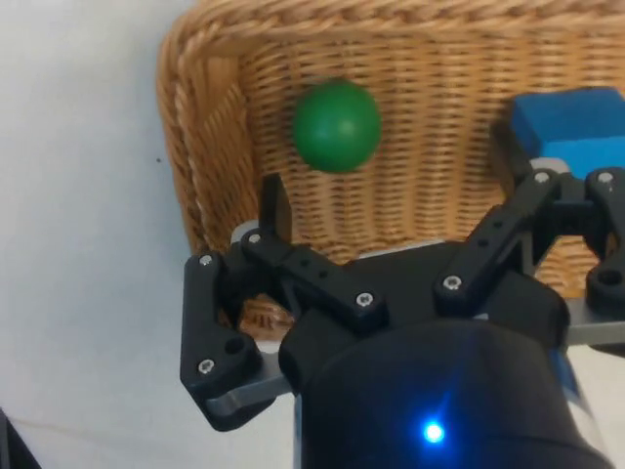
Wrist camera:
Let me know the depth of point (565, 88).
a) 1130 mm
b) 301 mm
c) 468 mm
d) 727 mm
b)
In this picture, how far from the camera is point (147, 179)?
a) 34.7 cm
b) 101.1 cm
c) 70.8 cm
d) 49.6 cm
a)
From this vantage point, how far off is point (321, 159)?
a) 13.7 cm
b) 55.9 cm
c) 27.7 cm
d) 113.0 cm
c)
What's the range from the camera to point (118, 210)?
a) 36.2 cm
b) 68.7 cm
a)
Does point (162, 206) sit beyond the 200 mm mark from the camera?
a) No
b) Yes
b)
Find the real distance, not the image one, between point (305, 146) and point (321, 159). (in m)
0.010 m
